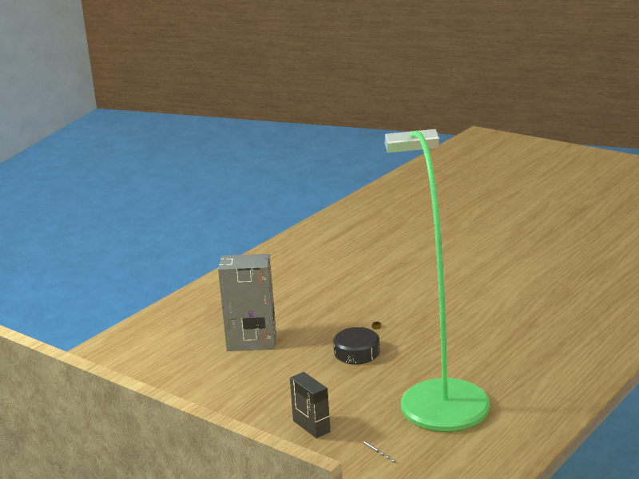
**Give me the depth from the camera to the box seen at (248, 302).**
It's about 2.12 m away.

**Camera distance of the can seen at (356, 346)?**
It's roughly 2.09 m from the lens.

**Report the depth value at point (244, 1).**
I'd say 5.30 m.

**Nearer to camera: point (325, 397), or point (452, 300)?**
Looks like point (325, 397).

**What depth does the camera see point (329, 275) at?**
I'd say 2.44 m.

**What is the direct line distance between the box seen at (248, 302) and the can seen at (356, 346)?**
Around 0.22 m, point to point.

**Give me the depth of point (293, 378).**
About 1.90 m from the camera.

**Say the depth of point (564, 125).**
Roughly 4.96 m from the viewpoint.

